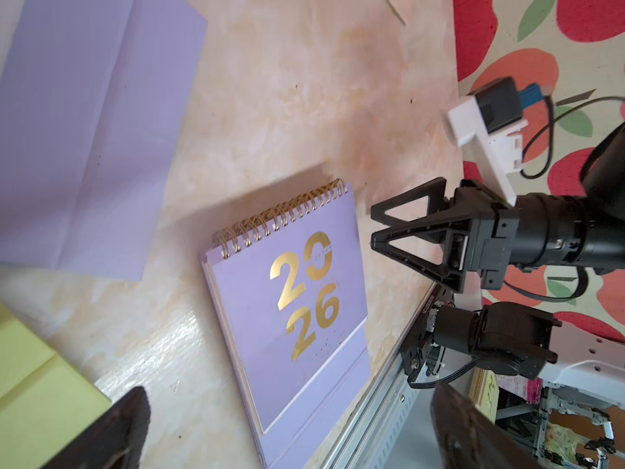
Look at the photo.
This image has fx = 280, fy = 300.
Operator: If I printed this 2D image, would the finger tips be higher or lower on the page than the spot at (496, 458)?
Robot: higher
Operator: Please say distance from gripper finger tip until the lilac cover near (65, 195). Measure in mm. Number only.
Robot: 131
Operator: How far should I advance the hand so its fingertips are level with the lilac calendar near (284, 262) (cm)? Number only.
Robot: 10.9
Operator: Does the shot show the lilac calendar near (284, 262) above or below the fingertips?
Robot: above
